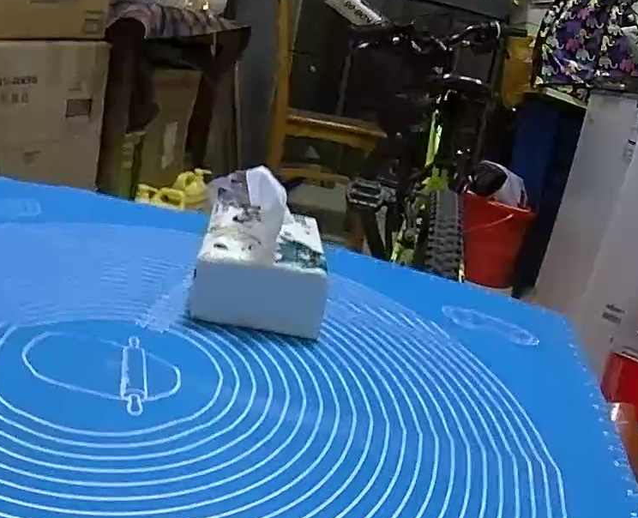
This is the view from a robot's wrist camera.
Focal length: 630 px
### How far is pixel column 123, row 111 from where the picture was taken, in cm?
Approximately 141.6 centimetres

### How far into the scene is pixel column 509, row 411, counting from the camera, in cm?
Approximately 41.0 centimetres

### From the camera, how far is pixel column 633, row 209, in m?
Approximately 1.344 metres

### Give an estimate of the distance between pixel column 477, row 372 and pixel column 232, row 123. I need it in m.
Approximately 1.857 metres

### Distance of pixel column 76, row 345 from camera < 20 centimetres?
No

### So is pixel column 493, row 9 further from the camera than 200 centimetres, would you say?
Yes

